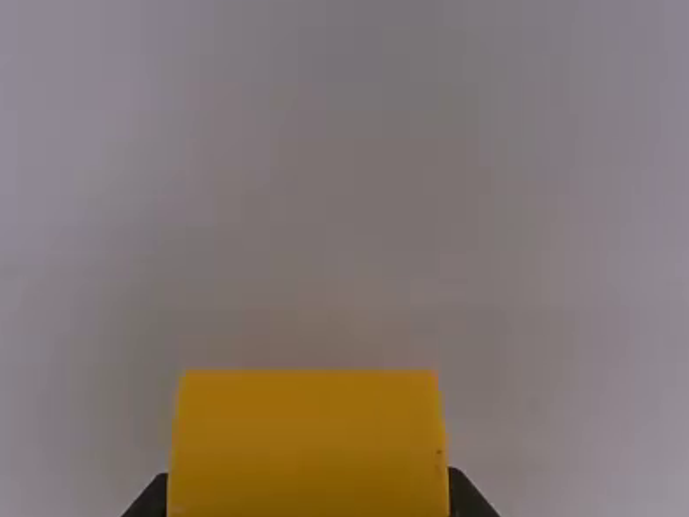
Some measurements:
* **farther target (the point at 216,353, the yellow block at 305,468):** the point at 216,353
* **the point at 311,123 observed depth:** 9.6 cm
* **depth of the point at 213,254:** 10.1 cm
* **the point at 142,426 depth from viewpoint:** 10.8 cm
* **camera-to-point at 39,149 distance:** 9.4 cm
